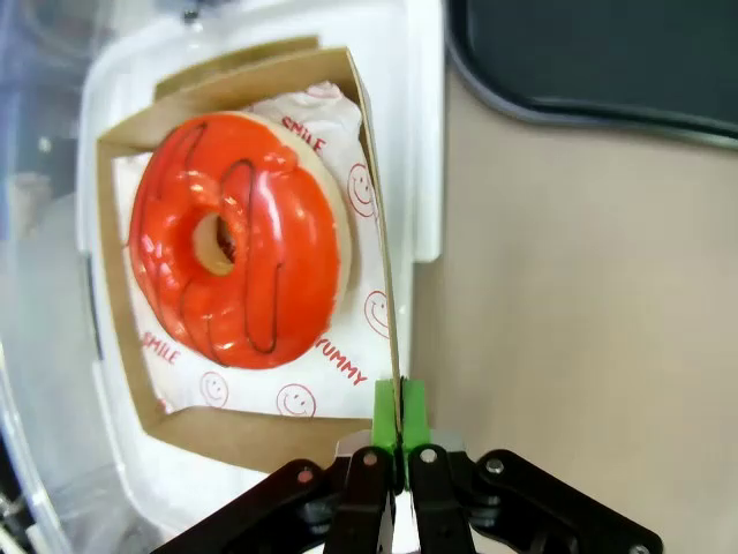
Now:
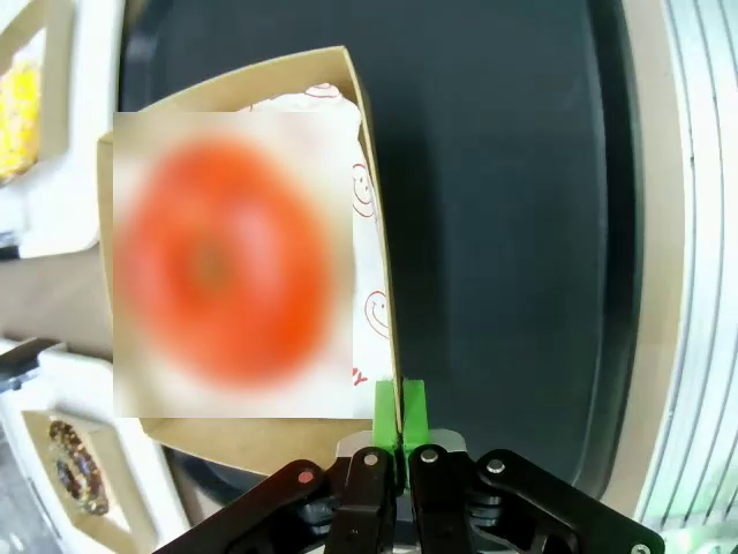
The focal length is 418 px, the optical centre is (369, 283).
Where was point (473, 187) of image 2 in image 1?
out of view
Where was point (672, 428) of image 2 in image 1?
out of view
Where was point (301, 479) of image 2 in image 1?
on the gripper
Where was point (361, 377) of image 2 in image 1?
moved
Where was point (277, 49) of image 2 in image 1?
out of view
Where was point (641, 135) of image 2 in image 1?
out of view
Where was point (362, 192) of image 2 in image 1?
moved
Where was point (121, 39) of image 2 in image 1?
out of view
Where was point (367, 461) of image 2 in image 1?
on the gripper
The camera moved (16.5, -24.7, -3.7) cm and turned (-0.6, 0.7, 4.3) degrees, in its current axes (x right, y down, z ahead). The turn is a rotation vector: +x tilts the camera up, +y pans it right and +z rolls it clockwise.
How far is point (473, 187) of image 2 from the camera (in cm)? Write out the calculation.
Same point in image 1: out of view, so can't triangulate
Depth by eye ≈ 17.5 cm
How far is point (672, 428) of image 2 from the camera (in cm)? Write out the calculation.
Same point in image 1: out of view, so can't triangulate
Depth by eye ≈ 25.8 cm
